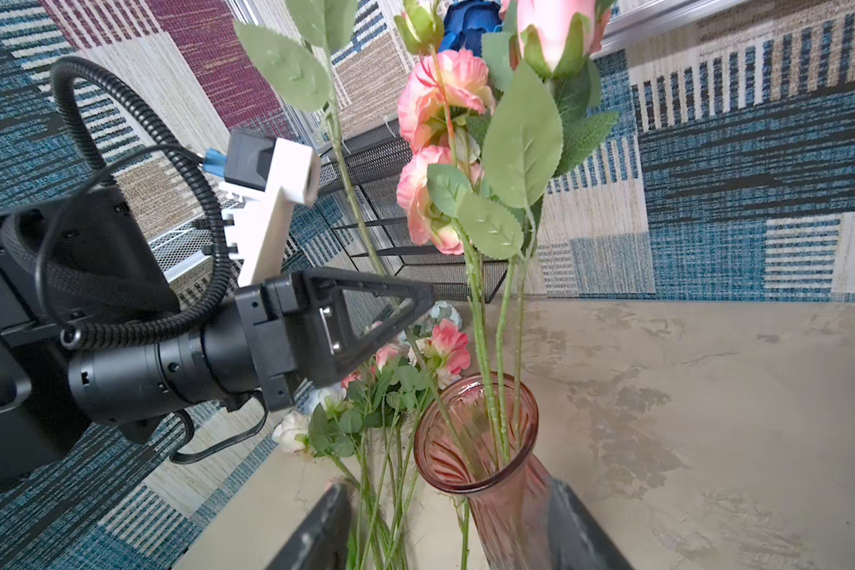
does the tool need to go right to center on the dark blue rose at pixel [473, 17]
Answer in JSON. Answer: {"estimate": true}
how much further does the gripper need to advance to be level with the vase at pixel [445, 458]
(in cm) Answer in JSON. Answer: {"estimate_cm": 14.2}
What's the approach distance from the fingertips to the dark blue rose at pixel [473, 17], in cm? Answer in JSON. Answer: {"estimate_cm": 27.6}
